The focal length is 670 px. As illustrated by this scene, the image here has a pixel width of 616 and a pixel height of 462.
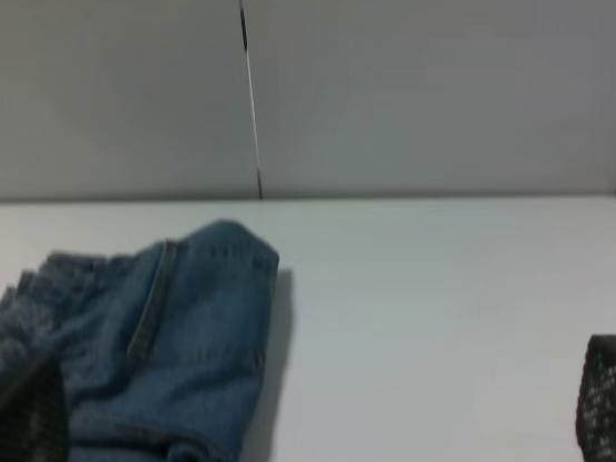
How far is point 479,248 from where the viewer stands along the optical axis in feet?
2.263

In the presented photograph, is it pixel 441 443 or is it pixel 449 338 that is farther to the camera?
pixel 449 338

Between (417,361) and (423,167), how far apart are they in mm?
264

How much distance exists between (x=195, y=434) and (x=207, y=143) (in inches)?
14.32

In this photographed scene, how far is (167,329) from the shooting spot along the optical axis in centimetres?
55.0

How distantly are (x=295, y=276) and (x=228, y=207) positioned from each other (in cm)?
14.5

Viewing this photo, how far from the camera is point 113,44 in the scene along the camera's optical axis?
67.1 cm

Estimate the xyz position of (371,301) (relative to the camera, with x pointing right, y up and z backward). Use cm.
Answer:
(5.9, -6.6, -62.8)

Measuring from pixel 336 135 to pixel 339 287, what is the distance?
0.180 meters

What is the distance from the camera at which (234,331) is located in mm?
545

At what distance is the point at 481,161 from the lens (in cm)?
74.8

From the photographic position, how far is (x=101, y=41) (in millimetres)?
669

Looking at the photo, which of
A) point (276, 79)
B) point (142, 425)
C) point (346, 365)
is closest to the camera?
point (142, 425)

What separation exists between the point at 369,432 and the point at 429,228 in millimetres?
274

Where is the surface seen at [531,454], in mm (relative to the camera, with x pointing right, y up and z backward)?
(159, -159, -489)

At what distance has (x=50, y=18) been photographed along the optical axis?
65.5 centimetres

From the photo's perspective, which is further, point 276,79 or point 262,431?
point 276,79

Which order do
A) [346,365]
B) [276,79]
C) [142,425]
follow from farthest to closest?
[276,79], [346,365], [142,425]

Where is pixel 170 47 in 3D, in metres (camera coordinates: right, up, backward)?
(-0.138, 0.184, -0.672)

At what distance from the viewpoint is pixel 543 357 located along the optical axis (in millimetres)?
567

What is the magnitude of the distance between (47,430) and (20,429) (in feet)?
0.037

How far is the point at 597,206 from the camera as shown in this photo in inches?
29.39

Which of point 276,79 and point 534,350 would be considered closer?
point 534,350
